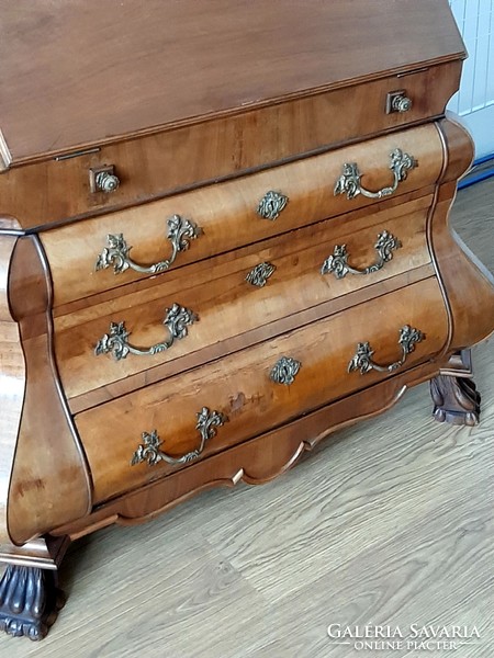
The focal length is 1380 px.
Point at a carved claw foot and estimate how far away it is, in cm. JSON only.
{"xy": [455, 400], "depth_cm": 280.3}
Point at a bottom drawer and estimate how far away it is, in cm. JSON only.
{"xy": [259, 389], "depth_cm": 240.1}
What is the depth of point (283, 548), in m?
2.518
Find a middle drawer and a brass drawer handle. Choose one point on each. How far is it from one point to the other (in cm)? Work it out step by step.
Middle drawer: pixel (236, 297), depth ~ 235.5 cm
Brass drawer handle: pixel (123, 249), depth ~ 213.6 cm
Difference in the image plane ~ 18.6 cm
Depth difference = 235.5 - 213.6 = 21.9 cm
Distance = sqrt(difference in the image plane**2 + depth difference**2) = sqrt(18.6**2 + 21.9**2) = 28.7 cm
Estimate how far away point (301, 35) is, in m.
2.260
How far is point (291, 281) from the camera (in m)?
2.418
